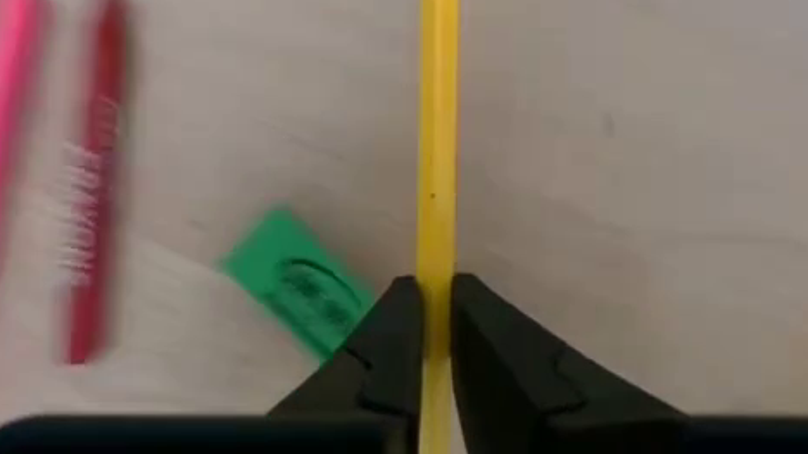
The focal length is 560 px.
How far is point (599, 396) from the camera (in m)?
0.061
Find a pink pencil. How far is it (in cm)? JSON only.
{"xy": [16, 4], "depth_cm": 13.2}
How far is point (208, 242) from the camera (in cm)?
13.5
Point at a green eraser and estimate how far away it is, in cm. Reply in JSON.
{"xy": [280, 263], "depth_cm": 12.9}
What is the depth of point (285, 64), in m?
0.131
